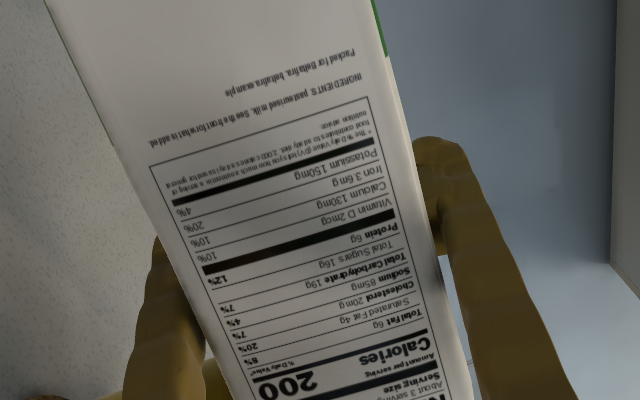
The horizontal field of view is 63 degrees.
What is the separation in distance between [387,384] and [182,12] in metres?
0.094

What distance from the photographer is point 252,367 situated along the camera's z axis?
0.122 m

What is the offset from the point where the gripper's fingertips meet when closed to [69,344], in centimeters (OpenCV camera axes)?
(-11.9, 6.7, 7.8)

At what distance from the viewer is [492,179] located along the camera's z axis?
1.994 feet

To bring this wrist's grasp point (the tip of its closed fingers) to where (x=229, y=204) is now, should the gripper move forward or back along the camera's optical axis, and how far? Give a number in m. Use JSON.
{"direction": "back", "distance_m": 0.067}

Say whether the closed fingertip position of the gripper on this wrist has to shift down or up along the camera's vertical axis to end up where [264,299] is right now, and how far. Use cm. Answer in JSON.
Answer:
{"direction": "down", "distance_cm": 1.9}

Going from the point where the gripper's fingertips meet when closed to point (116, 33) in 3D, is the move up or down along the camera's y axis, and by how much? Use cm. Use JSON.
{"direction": "up", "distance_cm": 3.4}

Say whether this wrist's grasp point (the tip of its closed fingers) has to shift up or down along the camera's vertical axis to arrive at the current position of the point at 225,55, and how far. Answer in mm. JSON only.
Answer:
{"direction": "up", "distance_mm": 30}

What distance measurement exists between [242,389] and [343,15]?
0.288ft

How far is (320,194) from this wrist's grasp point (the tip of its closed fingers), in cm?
6.7

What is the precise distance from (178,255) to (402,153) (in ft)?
0.171

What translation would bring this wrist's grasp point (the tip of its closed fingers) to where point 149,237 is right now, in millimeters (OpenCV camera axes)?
(-123, 24, 209)

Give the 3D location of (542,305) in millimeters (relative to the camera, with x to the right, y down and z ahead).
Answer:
(324, 154, 756)

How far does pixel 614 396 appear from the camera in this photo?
0.935m

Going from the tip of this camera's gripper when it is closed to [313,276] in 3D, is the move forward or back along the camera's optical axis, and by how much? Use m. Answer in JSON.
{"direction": "back", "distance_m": 0.060}

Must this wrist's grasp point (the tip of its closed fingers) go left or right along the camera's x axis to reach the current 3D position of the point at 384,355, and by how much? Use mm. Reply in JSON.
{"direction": "right", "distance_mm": 18}

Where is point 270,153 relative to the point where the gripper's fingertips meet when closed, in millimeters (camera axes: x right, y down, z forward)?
(-7, -13, -70)

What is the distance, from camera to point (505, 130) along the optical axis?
0.570 m

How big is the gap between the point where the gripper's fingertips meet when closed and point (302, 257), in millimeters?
62

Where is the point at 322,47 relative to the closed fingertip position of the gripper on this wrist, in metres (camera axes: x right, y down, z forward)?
(0.003, -0.032, -0.076)
